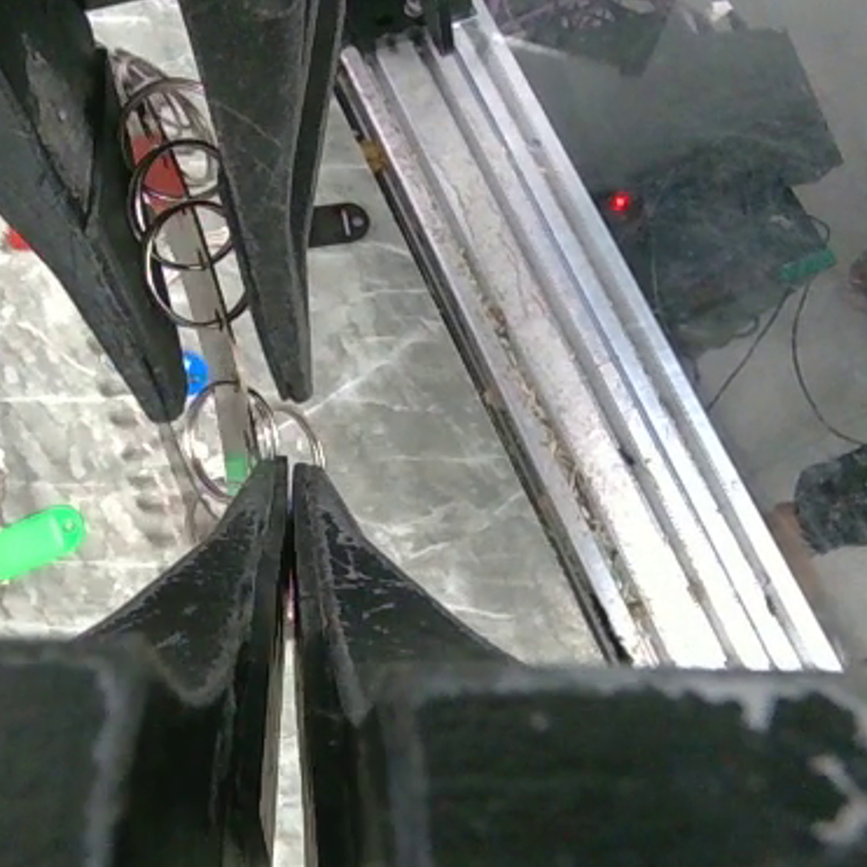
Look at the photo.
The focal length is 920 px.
**If the metal rail at pixel 536,272 were nudged slightly to the right in the image, would the gap between it and the green key at pixel 26,545 in the photo shrink?
A. yes
B. no**
B. no

**Which way could the green key at pixel 26,545 slide in the image and risk hitting the metal rail at pixel 536,272, right or left?
A. right
B. left**
A. right

